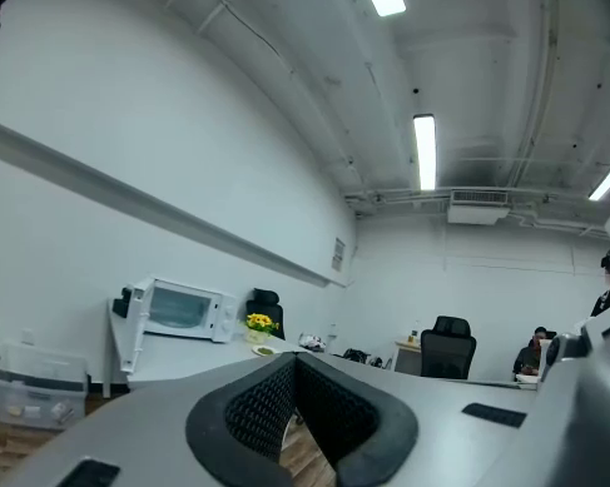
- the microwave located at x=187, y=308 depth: 81.2 centimeters
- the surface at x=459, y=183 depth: 269.1 centimeters
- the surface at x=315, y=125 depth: 224.5 centimeters
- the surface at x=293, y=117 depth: 216.2 centimeters
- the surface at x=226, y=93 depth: 145.6 centimeters
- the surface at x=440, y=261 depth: 309.8 centimeters
